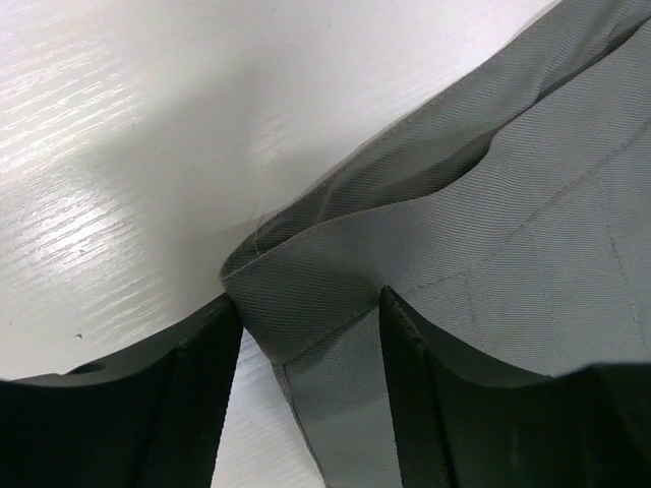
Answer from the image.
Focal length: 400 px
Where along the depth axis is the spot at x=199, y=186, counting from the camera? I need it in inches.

About 5.3 inches

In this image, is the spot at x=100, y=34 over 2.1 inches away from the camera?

Yes

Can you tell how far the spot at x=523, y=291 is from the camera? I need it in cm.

About 18.0 centimeters

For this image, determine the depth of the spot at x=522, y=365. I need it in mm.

About 195 millimeters

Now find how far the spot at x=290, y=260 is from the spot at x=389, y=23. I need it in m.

About 0.087 meters

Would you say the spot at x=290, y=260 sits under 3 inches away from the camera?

No

